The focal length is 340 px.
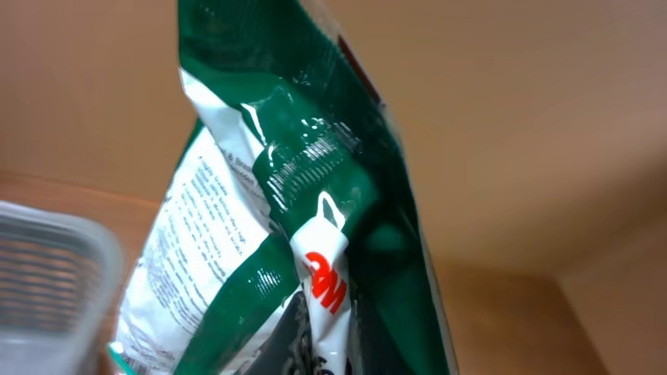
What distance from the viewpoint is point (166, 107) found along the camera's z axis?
56.3 centimetres

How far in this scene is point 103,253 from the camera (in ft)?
1.21

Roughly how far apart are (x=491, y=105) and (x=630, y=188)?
0.46m

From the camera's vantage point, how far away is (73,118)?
56.9 centimetres

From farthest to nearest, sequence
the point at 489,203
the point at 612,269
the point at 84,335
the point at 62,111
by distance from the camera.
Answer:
the point at 612,269 > the point at 489,203 > the point at 62,111 > the point at 84,335

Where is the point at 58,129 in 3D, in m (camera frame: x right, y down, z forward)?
(-0.482, -0.102, 0.583)

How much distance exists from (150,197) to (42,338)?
301 mm

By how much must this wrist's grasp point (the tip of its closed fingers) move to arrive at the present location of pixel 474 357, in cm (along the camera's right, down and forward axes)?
(31.1, 34.4, 65.1)

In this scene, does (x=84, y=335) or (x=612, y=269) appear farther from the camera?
(x=612, y=269)

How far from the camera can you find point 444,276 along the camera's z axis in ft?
2.88

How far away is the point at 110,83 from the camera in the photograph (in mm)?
527

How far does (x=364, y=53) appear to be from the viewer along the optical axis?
511mm

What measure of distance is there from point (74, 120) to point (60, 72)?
9.2 centimetres

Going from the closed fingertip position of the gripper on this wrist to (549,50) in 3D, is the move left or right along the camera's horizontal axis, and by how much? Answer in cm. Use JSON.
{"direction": "right", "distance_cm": 33.2}

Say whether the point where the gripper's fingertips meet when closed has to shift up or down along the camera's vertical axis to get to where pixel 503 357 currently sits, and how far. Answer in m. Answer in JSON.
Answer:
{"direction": "down", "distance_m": 0.358}

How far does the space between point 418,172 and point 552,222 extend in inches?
16.64

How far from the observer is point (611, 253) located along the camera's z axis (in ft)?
3.09

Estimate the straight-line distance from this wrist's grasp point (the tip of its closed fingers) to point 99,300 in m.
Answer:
0.35

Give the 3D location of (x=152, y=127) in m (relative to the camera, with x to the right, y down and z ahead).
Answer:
(-0.321, -0.107, 0.591)

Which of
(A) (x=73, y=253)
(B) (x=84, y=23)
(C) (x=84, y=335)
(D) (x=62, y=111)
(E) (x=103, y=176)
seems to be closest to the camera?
(C) (x=84, y=335)

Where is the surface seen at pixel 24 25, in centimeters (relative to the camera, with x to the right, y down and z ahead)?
(-42.4, -22.2, 45.7)

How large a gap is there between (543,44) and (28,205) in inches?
36.98

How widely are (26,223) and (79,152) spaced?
0.32 m

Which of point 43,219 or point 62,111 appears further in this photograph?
point 62,111

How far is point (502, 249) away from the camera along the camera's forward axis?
925 millimetres

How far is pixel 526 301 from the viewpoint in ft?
3.03

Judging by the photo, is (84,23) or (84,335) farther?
(84,23)
